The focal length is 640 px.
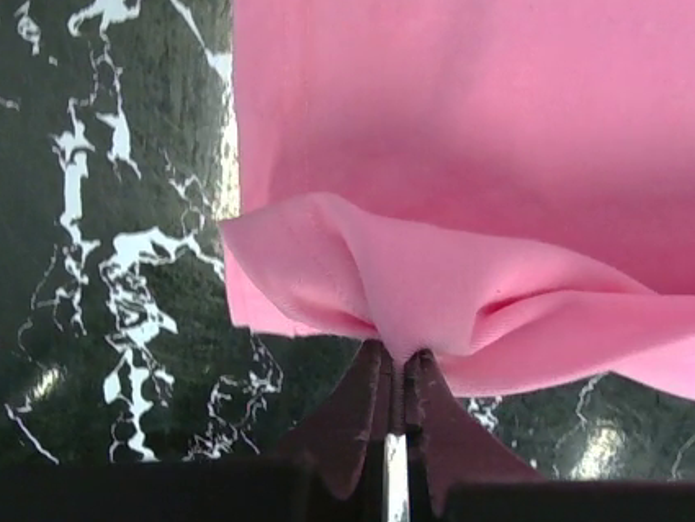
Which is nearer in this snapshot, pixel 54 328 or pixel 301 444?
pixel 301 444

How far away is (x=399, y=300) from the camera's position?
0.144m

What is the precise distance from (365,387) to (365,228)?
5.8 cm

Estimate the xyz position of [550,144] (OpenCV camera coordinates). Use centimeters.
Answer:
(6.4, -3.7, 19.6)

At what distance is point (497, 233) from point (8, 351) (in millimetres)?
190

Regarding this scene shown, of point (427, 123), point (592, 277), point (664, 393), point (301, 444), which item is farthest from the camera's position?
point (664, 393)

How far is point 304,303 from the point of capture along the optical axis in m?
0.160

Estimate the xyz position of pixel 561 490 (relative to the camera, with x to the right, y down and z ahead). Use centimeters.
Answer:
(1.1, 1.2, 3.2)

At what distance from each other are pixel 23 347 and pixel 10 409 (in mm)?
35

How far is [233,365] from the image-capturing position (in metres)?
0.251

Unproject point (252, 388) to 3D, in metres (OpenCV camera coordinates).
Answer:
(-0.037, 0.051, 0.256)

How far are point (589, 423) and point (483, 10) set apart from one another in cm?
16.6

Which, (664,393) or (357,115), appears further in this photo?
(664,393)

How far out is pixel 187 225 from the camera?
0.730 feet

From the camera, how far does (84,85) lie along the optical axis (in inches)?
7.96

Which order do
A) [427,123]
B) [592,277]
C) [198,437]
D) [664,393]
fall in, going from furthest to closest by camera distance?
[198,437] > [664,393] > [427,123] > [592,277]

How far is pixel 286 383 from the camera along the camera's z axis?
25.3 centimetres

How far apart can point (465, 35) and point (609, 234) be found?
8.1cm

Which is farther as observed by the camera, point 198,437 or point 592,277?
point 198,437

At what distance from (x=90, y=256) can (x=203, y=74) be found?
0.079 m

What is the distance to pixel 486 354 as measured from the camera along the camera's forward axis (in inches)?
6.48

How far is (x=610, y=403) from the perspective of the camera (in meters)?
0.246

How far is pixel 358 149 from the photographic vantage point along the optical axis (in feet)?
0.666
